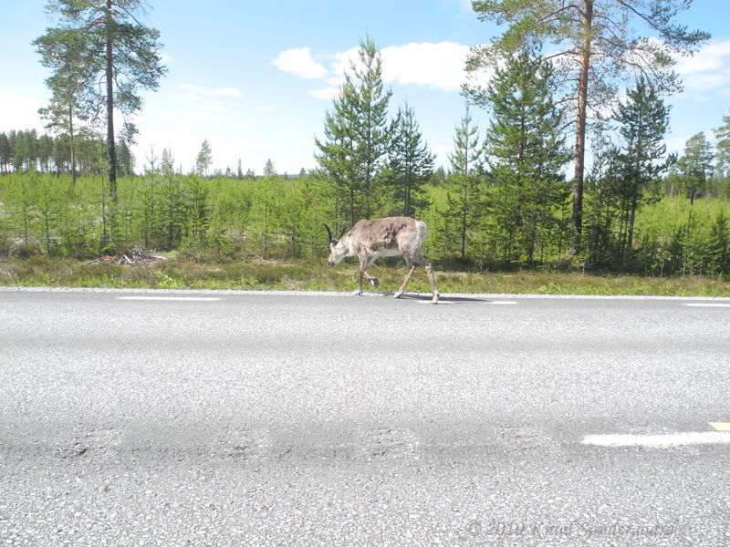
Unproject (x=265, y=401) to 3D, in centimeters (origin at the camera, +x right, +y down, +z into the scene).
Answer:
(-95, 122, 455)

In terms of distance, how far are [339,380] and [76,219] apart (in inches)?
777

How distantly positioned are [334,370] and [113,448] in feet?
7.77

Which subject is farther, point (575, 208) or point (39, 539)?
point (575, 208)

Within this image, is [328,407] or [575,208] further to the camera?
[575,208]

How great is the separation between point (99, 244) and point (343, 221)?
35.1ft

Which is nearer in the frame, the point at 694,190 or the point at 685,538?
the point at 685,538

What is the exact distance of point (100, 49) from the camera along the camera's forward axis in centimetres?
2247

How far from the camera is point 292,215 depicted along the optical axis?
882 inches

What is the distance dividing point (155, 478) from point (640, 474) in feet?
11.2

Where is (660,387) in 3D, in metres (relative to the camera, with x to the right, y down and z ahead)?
(3.12, 1.20, 5.06)

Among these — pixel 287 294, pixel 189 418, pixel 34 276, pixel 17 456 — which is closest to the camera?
pixel 17 456

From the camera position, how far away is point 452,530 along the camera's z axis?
282 cm

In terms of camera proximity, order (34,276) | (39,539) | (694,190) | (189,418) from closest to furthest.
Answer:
(39,539) → (189,418) → (34,276) → (694,190)

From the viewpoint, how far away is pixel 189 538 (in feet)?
8.91

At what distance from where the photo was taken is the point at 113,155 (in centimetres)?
2366

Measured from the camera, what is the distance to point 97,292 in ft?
33.3

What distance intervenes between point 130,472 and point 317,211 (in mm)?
19685

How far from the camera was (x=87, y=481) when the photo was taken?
3.25m

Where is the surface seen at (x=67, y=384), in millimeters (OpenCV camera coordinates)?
(-3037, 1134, 4891)

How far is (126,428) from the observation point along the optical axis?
3971 mm

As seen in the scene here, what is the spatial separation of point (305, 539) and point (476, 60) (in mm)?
20287

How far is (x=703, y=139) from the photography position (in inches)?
2864
